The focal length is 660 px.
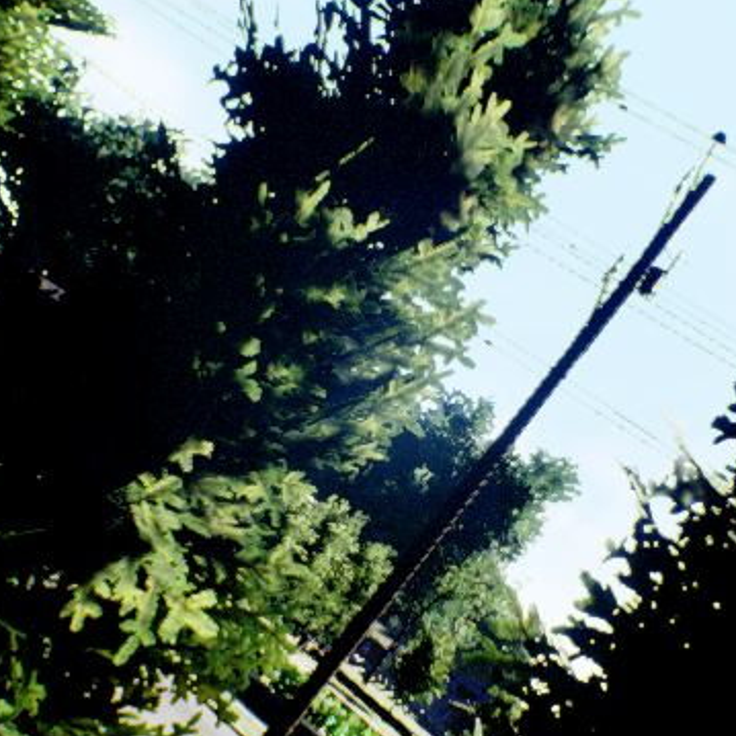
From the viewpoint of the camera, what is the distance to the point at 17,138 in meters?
59.8

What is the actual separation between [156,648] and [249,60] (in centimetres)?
498

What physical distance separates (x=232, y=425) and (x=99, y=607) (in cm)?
165

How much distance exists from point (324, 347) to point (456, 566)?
66.1 meters

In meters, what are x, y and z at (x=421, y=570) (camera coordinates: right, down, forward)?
(6.20, 22.90, 71.59)

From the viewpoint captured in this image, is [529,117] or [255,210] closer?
[255,210]

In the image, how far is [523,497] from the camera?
7712 centimetres

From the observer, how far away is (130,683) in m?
5.47

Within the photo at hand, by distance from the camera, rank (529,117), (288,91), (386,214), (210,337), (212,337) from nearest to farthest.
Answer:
1. (210,337)
2. (212,337)
3. (288,91)
4. (386,214)
5. (529,117)

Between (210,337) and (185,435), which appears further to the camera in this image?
(185,435)

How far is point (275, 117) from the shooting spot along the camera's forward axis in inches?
249

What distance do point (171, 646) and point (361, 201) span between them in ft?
13.0

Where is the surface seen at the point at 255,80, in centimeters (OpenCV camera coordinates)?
(-93, -245, 603)

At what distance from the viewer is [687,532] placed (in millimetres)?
4891

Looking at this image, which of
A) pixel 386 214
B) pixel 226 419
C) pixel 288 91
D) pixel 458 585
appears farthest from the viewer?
pixel 458 585

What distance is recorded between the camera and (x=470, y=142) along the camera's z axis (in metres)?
5.51

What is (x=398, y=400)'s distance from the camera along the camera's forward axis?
542 centimetres

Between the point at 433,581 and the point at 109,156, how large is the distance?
53.5m

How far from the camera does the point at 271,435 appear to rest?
17.6 feet

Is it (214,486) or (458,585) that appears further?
(458,585)

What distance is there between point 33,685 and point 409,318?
3677 mm

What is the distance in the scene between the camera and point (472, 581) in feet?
227

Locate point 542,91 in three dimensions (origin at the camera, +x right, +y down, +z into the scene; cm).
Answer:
(178, -275, 669)
